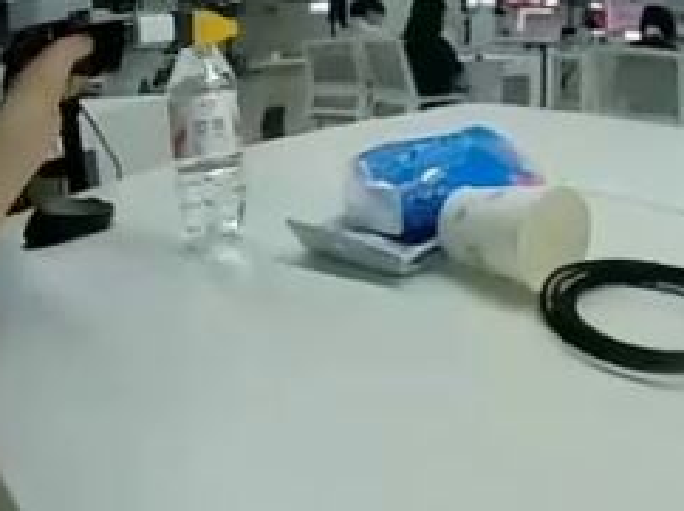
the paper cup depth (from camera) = 35.9 cm
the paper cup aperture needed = 5.8 cm
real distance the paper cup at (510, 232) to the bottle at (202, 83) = 26.8 cm
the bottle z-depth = 42.2 cm
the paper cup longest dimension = 10.1 cm
